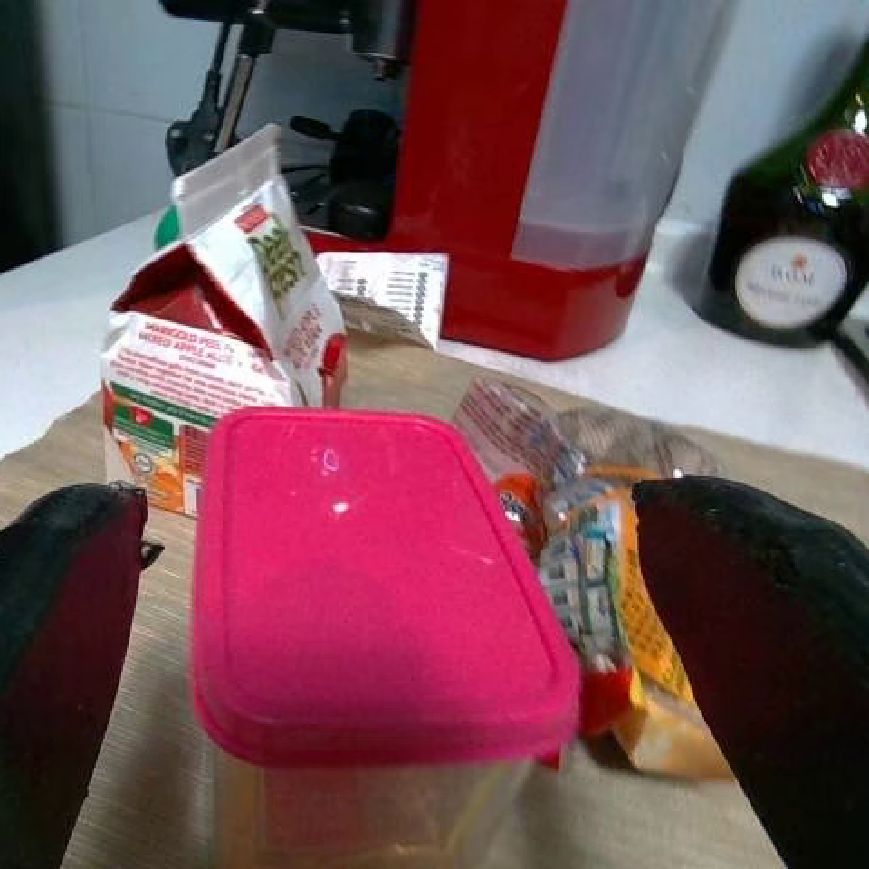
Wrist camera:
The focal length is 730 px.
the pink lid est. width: 0.063 m.
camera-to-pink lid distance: 0.123 m.
